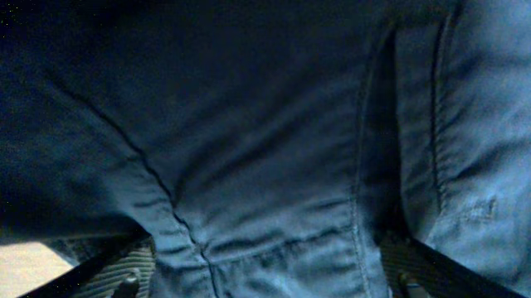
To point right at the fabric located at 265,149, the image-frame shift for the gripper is up.
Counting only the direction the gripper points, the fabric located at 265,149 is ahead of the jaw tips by 0.7 cm.
